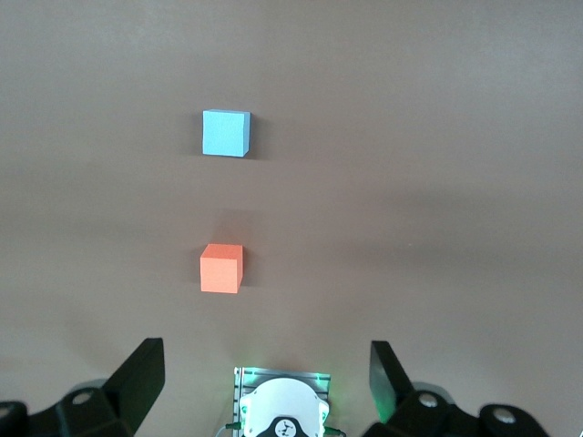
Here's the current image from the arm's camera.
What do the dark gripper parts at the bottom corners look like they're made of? They look like they're made of black plastic or dark-coated metal.
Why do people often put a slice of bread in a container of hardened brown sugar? The sugar takes up moisture from the bread and becomes soft again.
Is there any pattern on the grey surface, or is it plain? Plain, with soft shadows
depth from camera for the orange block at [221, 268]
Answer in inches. Approximately 22.6 inches
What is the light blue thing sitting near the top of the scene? A small blue block
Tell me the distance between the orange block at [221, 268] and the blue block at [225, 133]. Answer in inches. Approximately 8.5 inches
